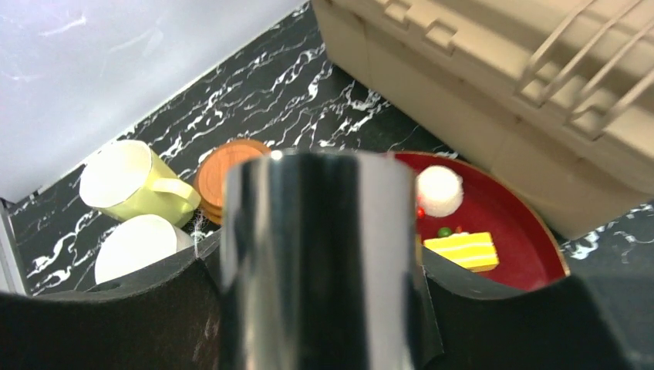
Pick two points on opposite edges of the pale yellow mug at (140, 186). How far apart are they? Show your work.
Physical span ~ 7.6 cm
Edges: (124, 219), (157, 154)
Span in the image = sqrt((157 - 124)**2 + (219 - 154)**2) = 73 px
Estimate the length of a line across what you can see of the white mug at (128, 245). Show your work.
Physical span ~ 8.7 cm
Edges: (96, 260), (175, 226)
Span in the image = sqrt((175 - 96)**2 + (260 - 226)**2) = 86 px
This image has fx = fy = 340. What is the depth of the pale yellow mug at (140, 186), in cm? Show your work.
Distance from the camera = focal length * physical span / span in the image = 340 * 7.6 / 73 = 35.4 cm
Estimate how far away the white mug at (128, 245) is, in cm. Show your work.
Distance from the camera = focal length * physical span / span in the image = 340 * 8.7 / 86 = 34.4 cm
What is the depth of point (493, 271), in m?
0.342
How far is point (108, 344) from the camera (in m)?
0.055
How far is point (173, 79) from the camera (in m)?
0.588
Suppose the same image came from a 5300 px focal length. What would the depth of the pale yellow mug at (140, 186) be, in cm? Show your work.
Distance from the camera = focal length * physical span / span in the image = 5300 * 7.6 / 73 = 551.8 cm
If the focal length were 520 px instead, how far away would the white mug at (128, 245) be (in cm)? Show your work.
Distance from the camera = focal length * physical span / span in the image = 520 * 8.7 / 86 = 52.6 cm
